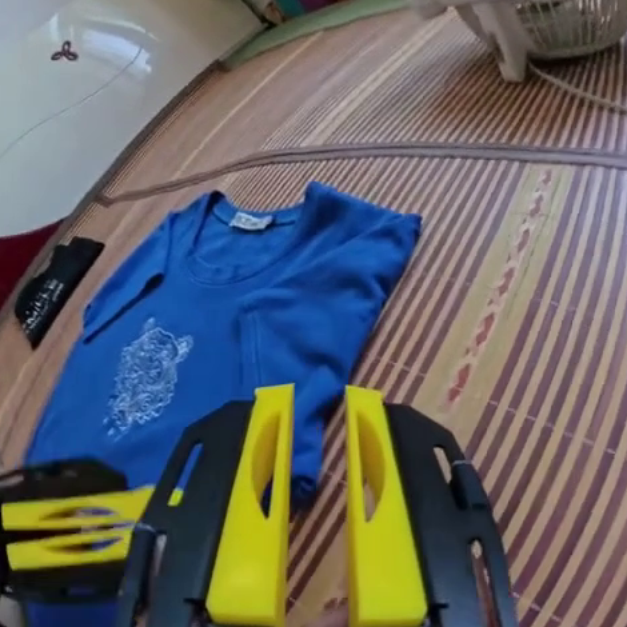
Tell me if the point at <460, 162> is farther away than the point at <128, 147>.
No
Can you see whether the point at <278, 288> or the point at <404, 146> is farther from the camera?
The point at <404, 146>
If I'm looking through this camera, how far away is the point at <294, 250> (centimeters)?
Approximately 48.5 centimeters
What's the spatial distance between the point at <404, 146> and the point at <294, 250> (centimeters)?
Approximately 23.6 centimeters
